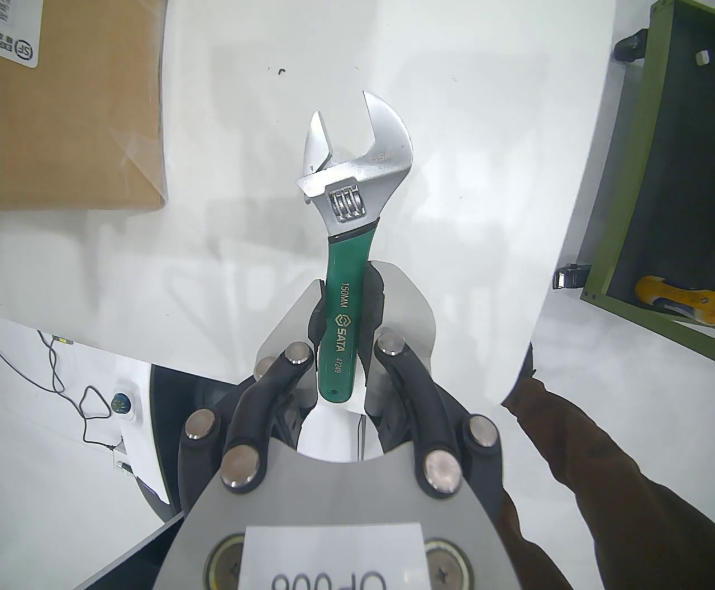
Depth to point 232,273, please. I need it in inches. I'd estimate 6.9 in.
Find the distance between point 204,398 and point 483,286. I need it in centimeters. It's about 74.1 cm.
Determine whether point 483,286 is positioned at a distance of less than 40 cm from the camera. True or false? True
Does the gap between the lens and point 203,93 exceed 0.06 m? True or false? True
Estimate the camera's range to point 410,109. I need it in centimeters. Looks like 13.5 cm.
